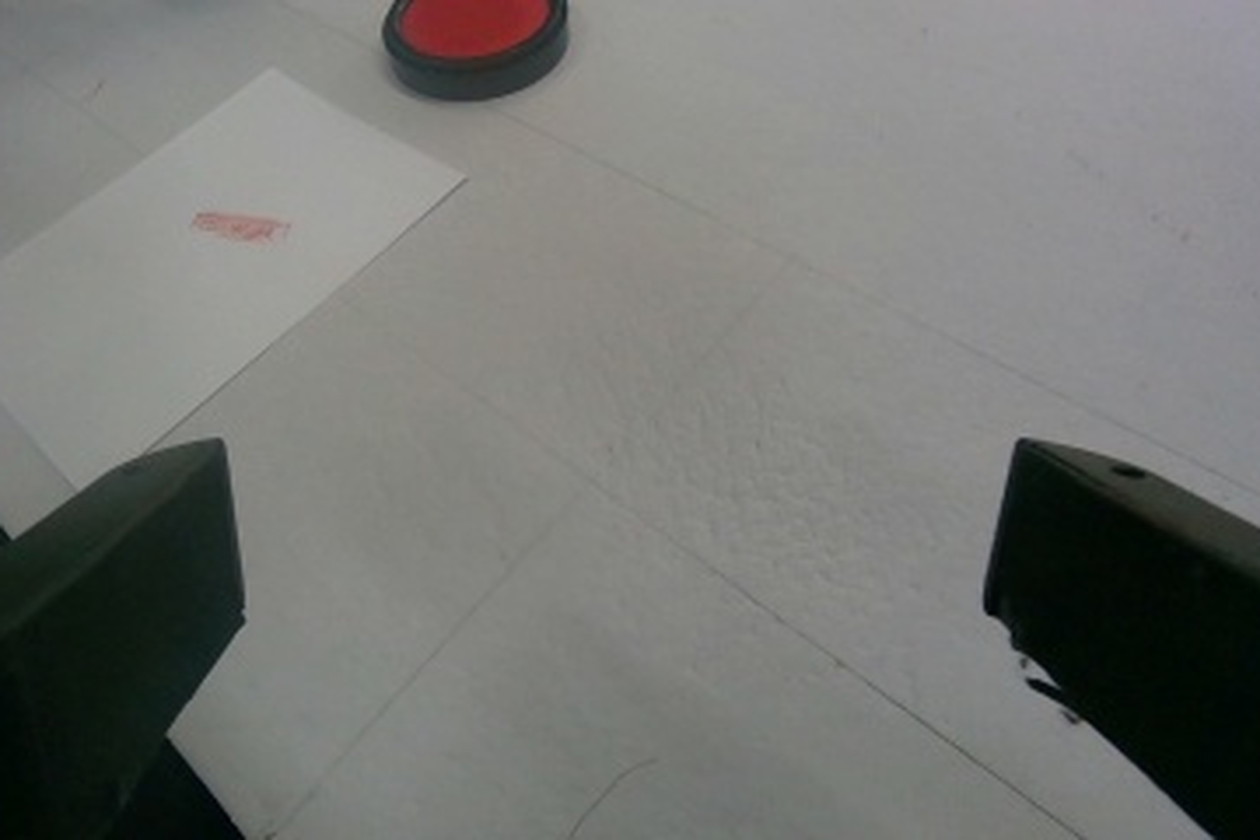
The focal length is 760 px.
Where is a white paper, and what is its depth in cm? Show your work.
Location: (117, 320)
Opposite edges: (8, 404), (352, 117)
Apparent span = sqrt((352 - 8)^2 + (404 - 117)^2) = 448 px
True span ≈ 14.5 cm
Distance from the camera = focal length * true span / apparent span = 760 * 14.5 / 448 = 24.6 cm
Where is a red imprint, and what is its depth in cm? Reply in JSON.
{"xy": [246, 229], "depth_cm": 24.8}
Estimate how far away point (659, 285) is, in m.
0.220
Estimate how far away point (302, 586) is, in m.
0.184
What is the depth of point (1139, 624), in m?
0.069
